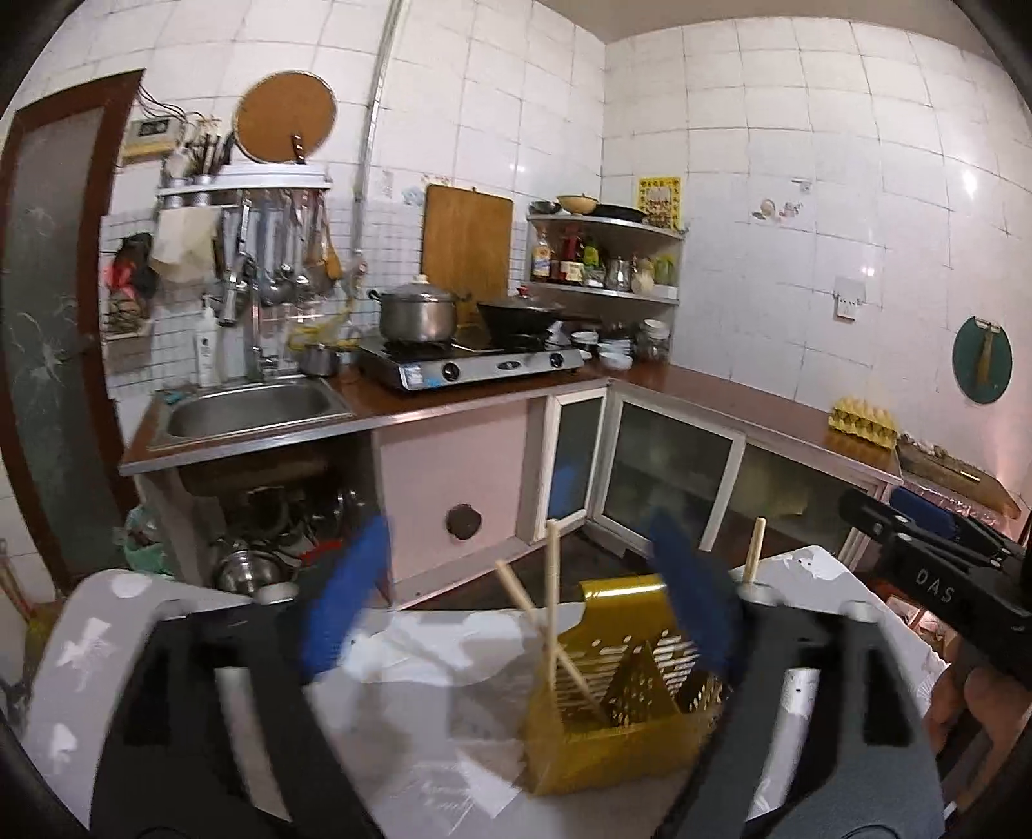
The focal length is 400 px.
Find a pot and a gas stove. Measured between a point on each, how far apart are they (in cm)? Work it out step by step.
Pot: pixel (417, 313), depth ≈ 109.7 cm
Gas stove: pixel (467, 359), depth ≈ 112.2 cm
Offset across the image ≈ 19.8 cm
Depth offset = 112.2 - 109.7 = 2.5 cm
Straight-line distance = √(offset across the image² + depth offset²) = √(19.8² + 2.5²) = 20.0 cm
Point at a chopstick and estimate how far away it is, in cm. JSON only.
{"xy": [507, 575], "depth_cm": 19.9}
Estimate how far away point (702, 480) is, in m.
1.27
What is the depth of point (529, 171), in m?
1.64
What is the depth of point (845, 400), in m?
1.12
